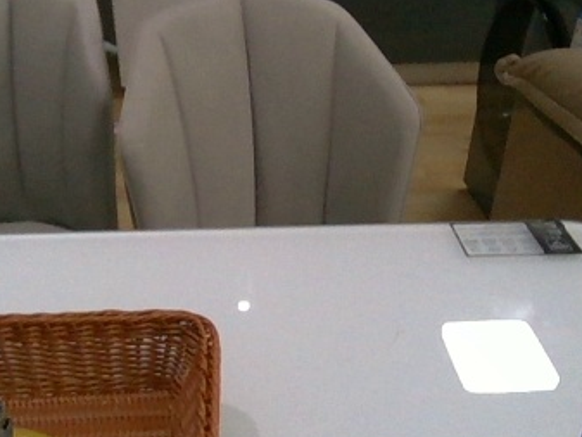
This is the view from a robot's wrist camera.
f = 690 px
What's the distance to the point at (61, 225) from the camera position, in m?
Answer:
About 1.320 metres
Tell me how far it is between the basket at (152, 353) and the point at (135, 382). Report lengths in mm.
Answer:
About 30 millimetres
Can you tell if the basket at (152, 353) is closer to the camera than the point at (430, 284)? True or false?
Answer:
True
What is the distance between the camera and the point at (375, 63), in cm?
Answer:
About 108.6 centimetres
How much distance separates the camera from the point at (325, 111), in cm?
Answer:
About 111.9 centimetres
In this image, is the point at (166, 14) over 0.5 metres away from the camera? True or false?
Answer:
True
